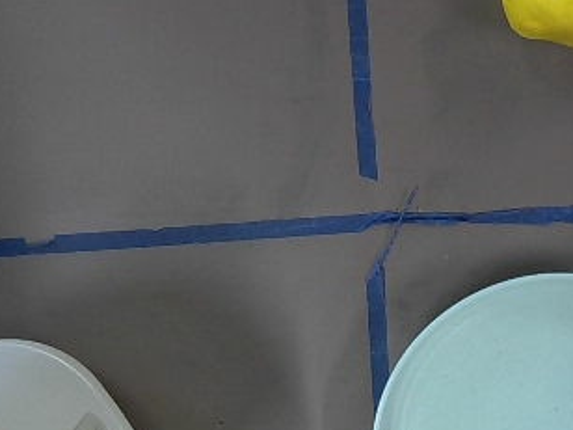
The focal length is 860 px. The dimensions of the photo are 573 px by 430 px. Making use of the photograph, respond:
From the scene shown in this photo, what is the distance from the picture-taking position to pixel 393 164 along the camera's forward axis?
0.465m

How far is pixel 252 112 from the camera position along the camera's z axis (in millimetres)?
467

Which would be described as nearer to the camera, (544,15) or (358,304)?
(544,15)

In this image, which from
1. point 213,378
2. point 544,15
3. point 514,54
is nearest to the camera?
point 544,15

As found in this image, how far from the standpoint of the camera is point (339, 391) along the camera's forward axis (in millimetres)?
482

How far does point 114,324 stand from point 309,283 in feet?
0.365

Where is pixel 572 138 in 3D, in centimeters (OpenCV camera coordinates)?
(15.4, -4.1, 45.7)

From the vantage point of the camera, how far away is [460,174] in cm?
46.3

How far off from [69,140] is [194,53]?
3.23 inches

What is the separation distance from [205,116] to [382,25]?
105 mm

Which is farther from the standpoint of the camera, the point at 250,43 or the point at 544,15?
the point at 250,43

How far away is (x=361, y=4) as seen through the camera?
17.97 inches

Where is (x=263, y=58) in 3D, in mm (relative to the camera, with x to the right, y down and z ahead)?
(-12, -82, 463)

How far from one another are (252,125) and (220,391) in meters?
0.150

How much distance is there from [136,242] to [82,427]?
111 mm

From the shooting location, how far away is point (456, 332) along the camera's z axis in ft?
1.501

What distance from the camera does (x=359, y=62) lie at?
1.509 ft

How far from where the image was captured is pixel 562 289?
1.475 feet

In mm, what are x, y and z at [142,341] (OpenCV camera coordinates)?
(-80, 71, 485)

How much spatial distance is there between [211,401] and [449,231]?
16.5 cm

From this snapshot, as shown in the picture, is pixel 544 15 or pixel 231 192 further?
pixel 231 192

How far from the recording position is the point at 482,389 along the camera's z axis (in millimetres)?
467

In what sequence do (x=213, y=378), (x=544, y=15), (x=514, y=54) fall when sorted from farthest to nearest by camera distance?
(x=213, y=378) > (x=514, y=54) > (x=544, y=15)
